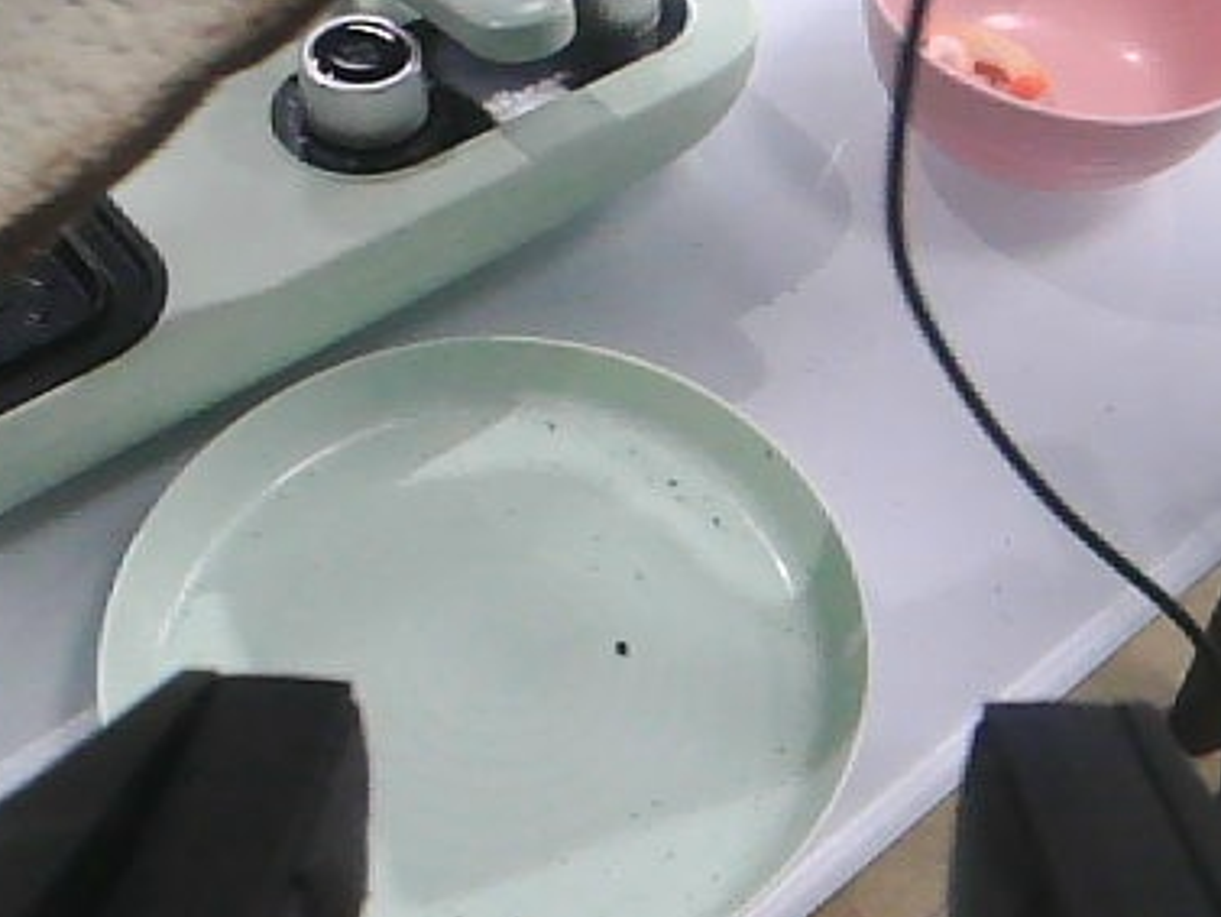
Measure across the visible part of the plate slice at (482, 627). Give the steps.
Physical size ≈ 17.9 cm
Opposite edges: (274, 399), (739, 908)
Apparent size = √((739 − 274)² + (908 − 399)²) = 689 px
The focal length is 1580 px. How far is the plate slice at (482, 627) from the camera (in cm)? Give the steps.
Depth = focal length × physical size ÷ apparent size = 1580 × 17.9 ÷ 689 = 41.0 cm
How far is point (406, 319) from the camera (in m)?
0.471
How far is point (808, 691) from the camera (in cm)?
39.9
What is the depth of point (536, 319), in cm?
47.7
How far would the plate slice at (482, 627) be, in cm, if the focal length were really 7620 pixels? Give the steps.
Depth = focal length × physical size ÷ apparent size = 7620 × 17.9 ÷ 689 = 198.0 cm
